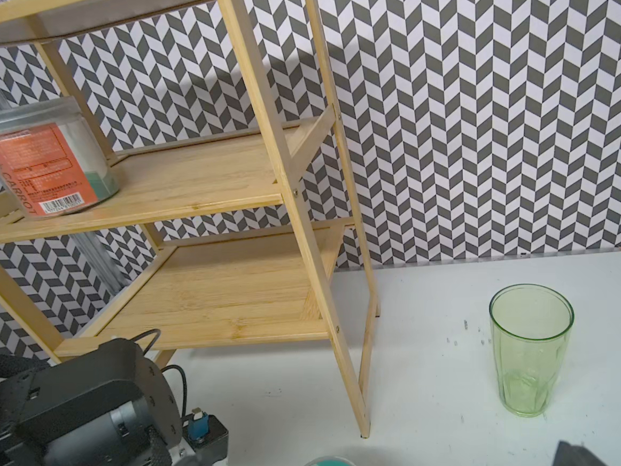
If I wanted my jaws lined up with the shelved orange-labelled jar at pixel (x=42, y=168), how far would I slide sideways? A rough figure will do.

Left 28 centimeters.

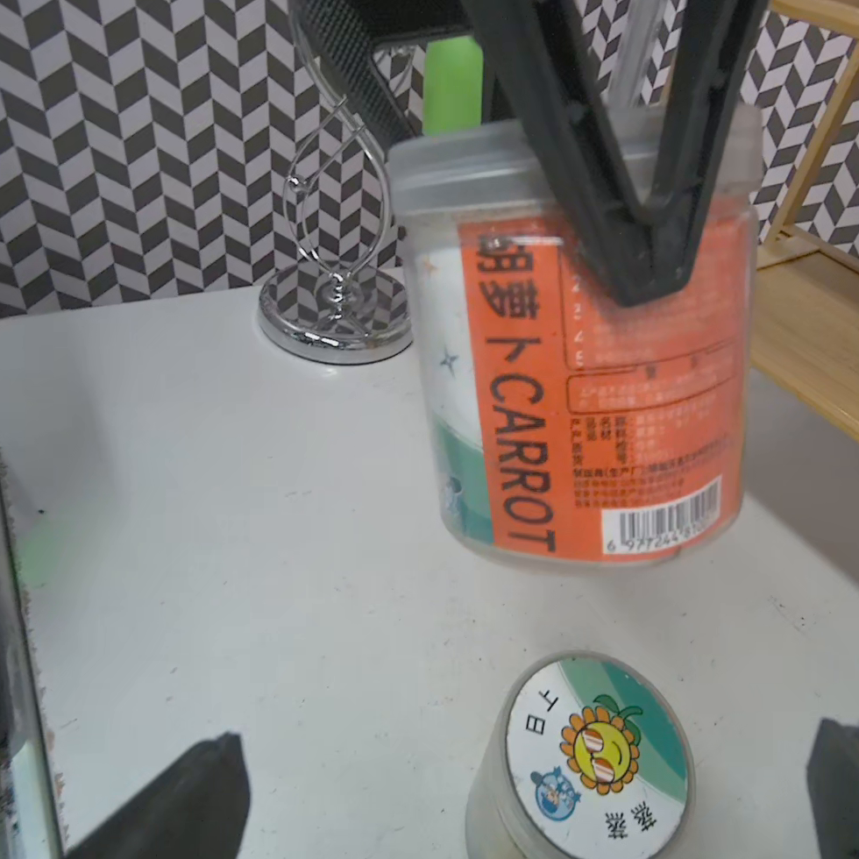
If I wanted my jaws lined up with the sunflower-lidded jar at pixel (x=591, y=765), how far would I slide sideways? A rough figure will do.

Right 4 centimeters.

